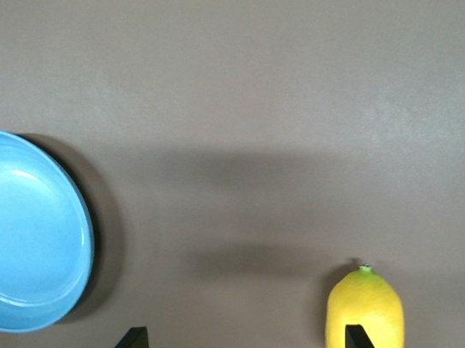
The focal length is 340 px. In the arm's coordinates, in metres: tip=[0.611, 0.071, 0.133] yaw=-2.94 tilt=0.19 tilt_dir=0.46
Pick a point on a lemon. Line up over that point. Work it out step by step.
Lemon: at (362, 299)
Spot straight below the gripper: (283, 250)
Error right in the image ≈ 0.064 m
Error up in the image ≈ -0.021 m
Image right, in the arm's axes = (cos(yaw), sin(yaw)) = (cos(-2.94), sin(-2.94)) = (-0.980, -0.200)
Image up, in the arm's axes = (-sin(yaw), cos(yaw)) = (0.200, -0.980)
Move = error right · image right + error up · image up = 0.064 · (-0.980, -0.200) + (-0.021) · (0.200, -0.980) = (-0.067, 0.008) m
Goal = tip + move = (0.611, 0.071) + (-0.067, 0.008) = (0.544, 0.079) m
Length of the move = √((-0.067)² + 0.008²) = 0.067 m
Lined up already (within 0.02 m)? 0.067 ≥ 0.02, so no
